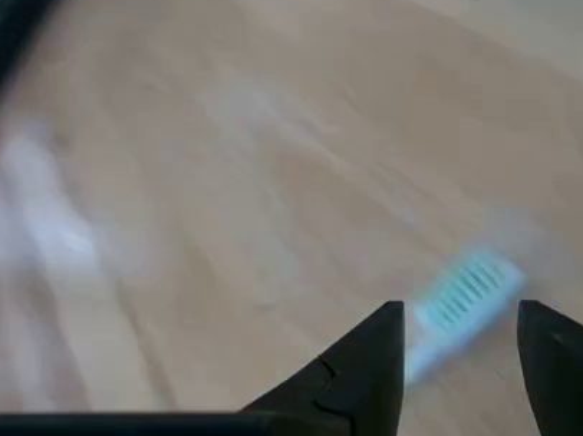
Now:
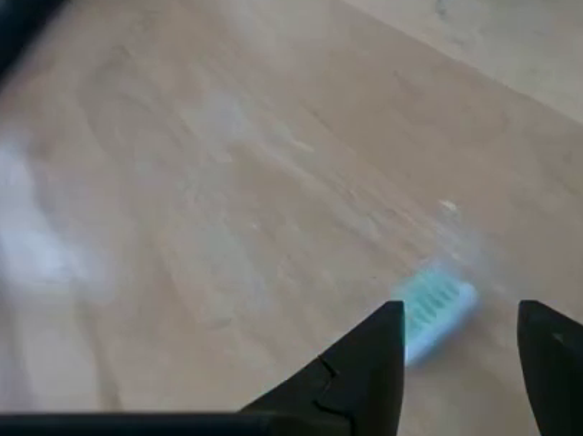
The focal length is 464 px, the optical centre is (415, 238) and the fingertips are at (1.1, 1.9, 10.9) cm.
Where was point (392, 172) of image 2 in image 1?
[427, 155]
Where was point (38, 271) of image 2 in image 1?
[72, 262]
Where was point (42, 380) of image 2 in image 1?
[88, 365]
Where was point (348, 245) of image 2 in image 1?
[386, 229]
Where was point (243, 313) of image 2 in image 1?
[283, 298]
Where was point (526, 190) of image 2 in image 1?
[565, 168]
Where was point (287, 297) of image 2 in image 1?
[327, 282]
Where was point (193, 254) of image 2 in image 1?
[228, 242]
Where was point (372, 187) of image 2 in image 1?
[407, 170]
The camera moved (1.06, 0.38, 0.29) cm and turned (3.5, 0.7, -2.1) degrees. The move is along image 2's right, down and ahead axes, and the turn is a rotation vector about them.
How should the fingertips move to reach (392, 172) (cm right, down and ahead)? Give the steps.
In image 1: (427, 155)
Lens distortion: small
Without the rotation = (427, 155) rotated by (-3.5, -0.7, 2.1) degrees = (424, 184)
Disparity in x = 424 - 392 = 32 px
Pixels from centre = 424 - 415 = 9 px
Depth = (focal length · move right - pixels from centre · move ahead) / disparity = (464 · 1.06 - 9 · 0.29) / 32 = (491.84 - 2.61) / 32 = 489.23 / 32 = 15.3 cm
Right of the camera = (x - centre x) · depth / focal length = (392 - 415) · 15.3 / 464 = -0.8 cm
Down from the camera = (y - centre y) · depth / focal length = (172 - 238) · 15.3 / 464 = -2.2 cm
Offset = (right, down, depth) - fingertips = (-0.8, -2.2, 15.3) - (1.1, 1.9, 10.9) = (-1.9, -4.1, 4.4) cm
Is that point where the fingertips would close? no
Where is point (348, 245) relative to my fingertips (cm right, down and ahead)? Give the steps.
In image 1: (386, 229)
Lens distortion: small
Without the rotation = (386, 229) rotated by (-3.5, -0.7, 2.1) degrees = (380, 256)
Disparity in x = 380 - 348 = 32 px
Pixels from centre = 380 - 415 = -35 px
Depth = (focal length · move right - pixels from centre · move ahead) / disparity = (464 · 1.06 - (-35) · 0.29) / 32 = (491.84 - (-10.15)) / 32 = 501.99 / 32 = 15.7 cm
Right of the camera = (x - centre x) · depth / focal length = (348 - 415) · 15.7 / 464 = -2.3 cm
Down from the camera = (y - centre y) · depth / focal length = (245 - 238) · 15.7 / 464 = 0.2 cm
Offset = (right, down, depth) - fingertips = (-2.3, 0.2, 15.7) - (1.1, 1.9, 10.9) = (-3.4, -1.7, 4.8) cm
Is that point where the fingertips would close? no
